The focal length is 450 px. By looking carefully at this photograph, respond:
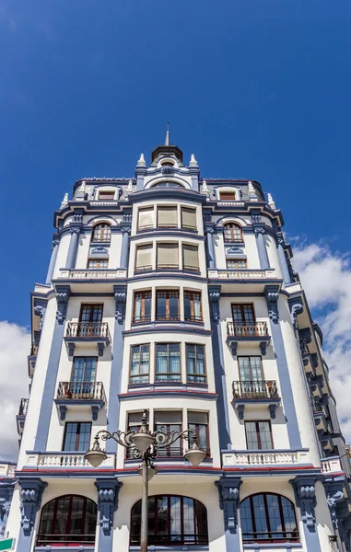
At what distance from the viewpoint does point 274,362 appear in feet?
96.0

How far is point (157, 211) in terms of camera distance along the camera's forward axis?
3512 centimetres

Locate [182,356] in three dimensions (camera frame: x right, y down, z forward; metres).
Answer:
(0.44, 4.84, 27.33)

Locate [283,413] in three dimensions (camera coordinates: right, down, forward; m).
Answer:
(6.44, 8.22, 27.16)

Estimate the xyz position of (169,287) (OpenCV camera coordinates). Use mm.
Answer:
(-369, 769, 30359)

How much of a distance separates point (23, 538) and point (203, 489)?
935 cm

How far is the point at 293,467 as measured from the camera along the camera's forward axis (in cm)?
2408

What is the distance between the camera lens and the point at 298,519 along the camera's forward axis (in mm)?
23766

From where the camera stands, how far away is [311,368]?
36.6 m

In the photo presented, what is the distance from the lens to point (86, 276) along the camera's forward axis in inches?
1268

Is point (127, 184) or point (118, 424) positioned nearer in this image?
point (118, 424)

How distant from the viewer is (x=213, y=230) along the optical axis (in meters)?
36.1

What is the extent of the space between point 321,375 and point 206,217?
17.6m

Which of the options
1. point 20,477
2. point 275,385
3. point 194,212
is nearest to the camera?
point 20,477

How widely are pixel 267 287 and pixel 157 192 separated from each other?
1156 centimetres

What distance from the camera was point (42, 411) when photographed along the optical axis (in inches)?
1050

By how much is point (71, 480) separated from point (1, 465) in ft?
15.9

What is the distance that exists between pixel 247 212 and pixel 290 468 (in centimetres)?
2040

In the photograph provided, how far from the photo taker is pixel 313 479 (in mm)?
23812

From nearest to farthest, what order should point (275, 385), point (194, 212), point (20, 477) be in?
point (20, 477) < point (275, 385) < point (194, 212)

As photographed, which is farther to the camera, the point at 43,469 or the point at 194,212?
the point at 194,212

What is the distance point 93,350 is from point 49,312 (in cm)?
452

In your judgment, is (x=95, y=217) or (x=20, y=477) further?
(x=95, y=217)
